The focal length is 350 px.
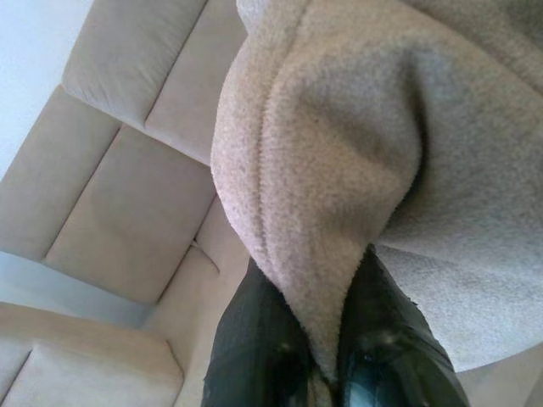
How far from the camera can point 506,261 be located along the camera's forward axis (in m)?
0.074

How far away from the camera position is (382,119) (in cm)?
6.2

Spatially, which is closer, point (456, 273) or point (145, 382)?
point (456, 273)

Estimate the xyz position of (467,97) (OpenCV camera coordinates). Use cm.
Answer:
(3.4, -1.9, 6.0)

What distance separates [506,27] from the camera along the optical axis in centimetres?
6.7

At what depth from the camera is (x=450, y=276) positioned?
9.7cm

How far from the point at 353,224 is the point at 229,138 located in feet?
0.090

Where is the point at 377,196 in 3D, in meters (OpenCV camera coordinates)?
(0.019, -0.002, 0.064)

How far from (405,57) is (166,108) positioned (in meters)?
0.870

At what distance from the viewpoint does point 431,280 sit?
10.0 centimetres

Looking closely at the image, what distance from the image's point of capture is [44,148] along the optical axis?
3.326 ft

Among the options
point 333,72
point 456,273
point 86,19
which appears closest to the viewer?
point 333,72

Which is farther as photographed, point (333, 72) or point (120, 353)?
point (120, 353)

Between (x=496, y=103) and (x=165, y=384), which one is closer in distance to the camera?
(x=496, y=103)

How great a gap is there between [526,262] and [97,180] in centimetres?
118.3

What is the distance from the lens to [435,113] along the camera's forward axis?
0.062m

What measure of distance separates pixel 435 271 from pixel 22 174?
120.6 cm

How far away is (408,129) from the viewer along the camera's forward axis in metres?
0.063

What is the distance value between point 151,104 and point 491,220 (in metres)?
0.888

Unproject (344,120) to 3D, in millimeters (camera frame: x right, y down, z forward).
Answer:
(13, -15, 61)

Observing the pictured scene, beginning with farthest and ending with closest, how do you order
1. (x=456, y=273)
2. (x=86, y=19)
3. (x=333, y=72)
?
(x=86, y=19), (x=456, y=273), (x=333, y=72)

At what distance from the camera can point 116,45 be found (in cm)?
81.5
